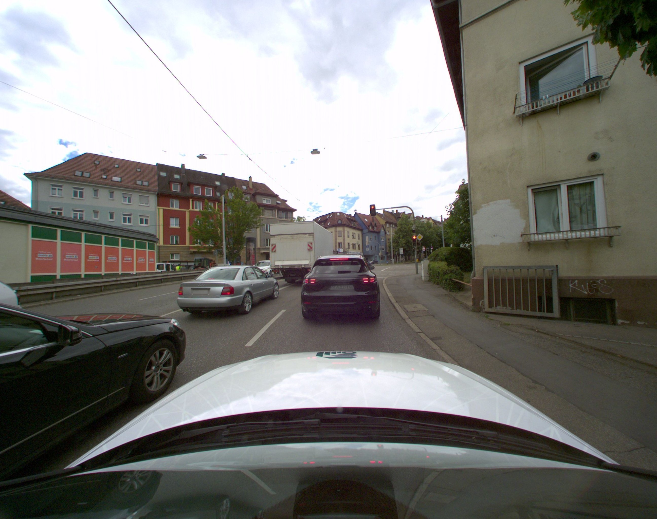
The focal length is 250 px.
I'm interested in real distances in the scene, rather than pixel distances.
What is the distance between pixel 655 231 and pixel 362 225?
7511cm

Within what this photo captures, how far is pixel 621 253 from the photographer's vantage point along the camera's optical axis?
16.1 ft

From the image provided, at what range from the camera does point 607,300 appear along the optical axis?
503 centimetres

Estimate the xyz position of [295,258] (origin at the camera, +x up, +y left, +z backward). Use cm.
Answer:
(-1, 204, -1347)

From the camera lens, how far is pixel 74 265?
503 inches

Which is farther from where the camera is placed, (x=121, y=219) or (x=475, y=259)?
(x=121, y=219)

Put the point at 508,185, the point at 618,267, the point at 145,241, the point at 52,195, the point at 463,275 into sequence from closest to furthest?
1. the point at 618,267
2. the point at 508,185
3. the point at 463,275
4. the point at 145,241
5. the point at 52,195

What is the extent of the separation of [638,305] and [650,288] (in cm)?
36

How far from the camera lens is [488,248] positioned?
20.3 feet

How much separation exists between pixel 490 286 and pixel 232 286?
6.52 m

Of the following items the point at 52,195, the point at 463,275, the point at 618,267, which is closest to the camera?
the point at 618,267

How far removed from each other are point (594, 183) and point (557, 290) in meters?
2.33

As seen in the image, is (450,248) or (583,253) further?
(450,248)

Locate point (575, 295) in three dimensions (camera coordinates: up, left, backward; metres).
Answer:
(-0.79, -5.16, -5.24)

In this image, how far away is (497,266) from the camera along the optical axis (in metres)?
5.91

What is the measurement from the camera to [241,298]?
6604 mm

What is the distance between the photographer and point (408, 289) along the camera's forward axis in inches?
408

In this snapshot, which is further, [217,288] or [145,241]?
[145,241]

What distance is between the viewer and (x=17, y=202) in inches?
1604

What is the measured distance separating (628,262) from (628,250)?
0.79 feet

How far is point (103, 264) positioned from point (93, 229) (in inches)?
79.6

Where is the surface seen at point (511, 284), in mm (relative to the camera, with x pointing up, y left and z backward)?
(-618, -4227, -5822)

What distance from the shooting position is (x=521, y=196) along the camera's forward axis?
582 centimetres
